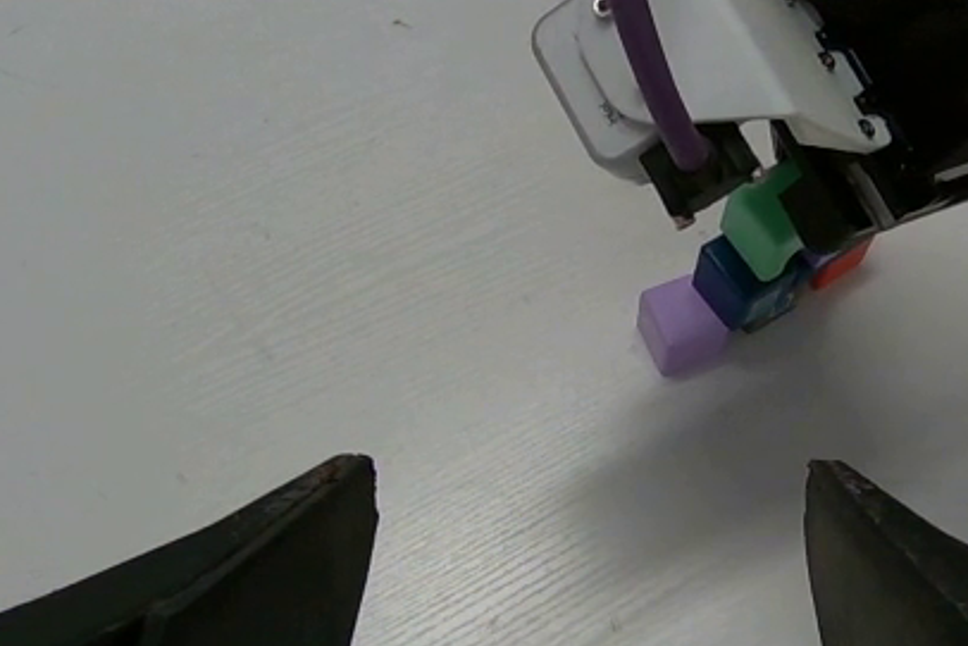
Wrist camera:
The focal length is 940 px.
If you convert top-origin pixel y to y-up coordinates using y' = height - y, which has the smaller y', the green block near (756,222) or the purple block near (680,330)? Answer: the purple block
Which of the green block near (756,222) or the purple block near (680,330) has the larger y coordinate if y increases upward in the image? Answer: the green block
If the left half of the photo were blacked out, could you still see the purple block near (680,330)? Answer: yes
